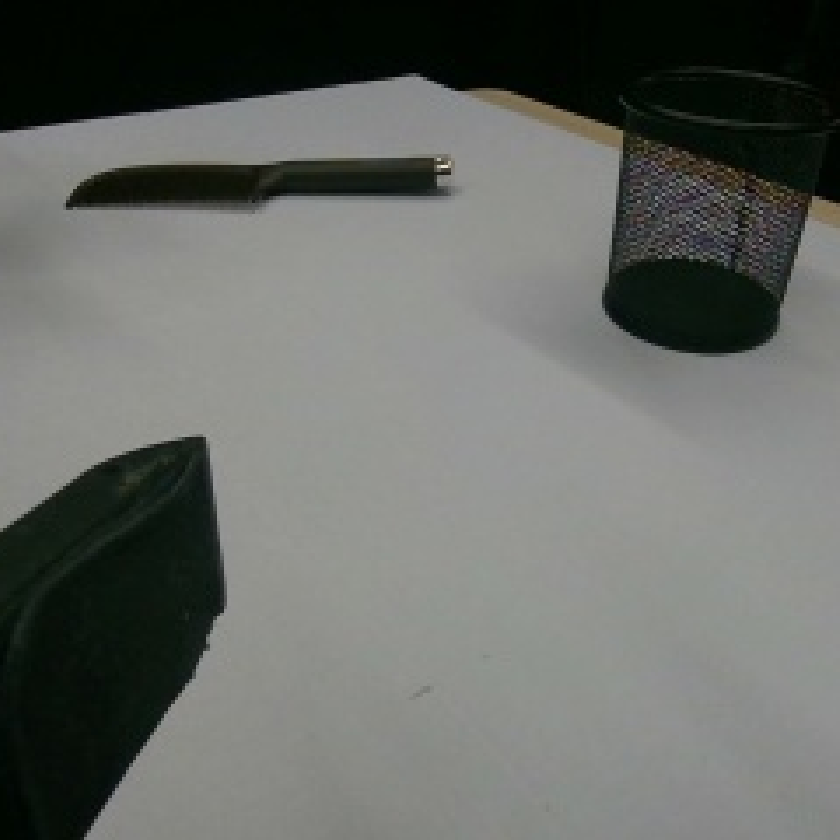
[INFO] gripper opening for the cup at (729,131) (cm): 7.5
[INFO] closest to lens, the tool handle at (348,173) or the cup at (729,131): cup
